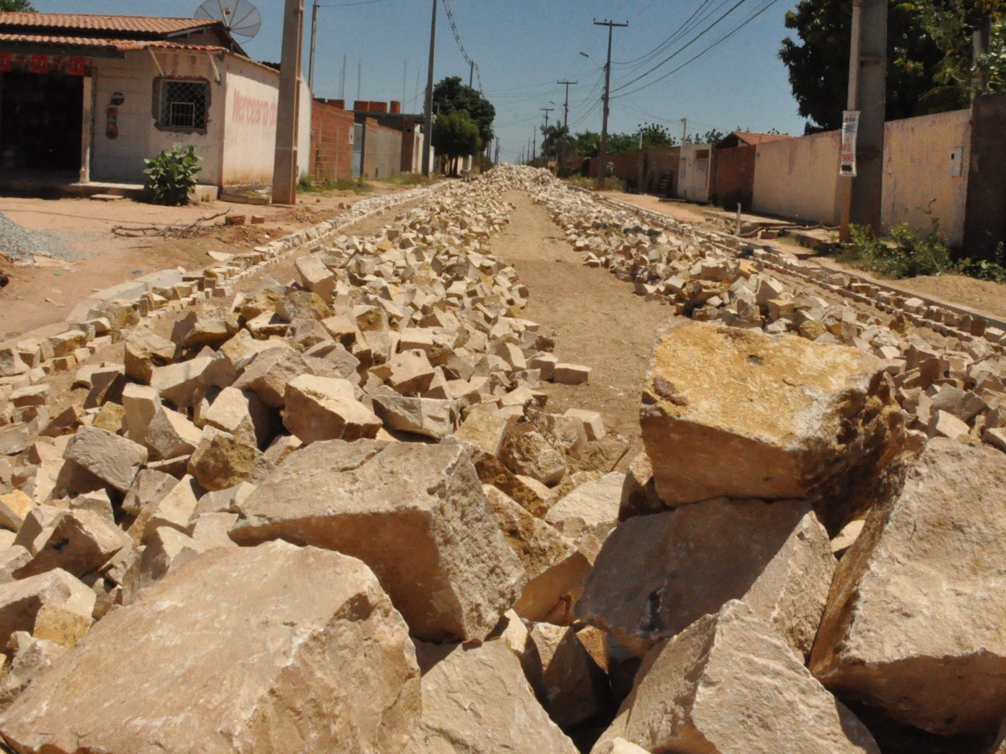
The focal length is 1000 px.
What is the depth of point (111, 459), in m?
4.074
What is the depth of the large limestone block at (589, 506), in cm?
357.2
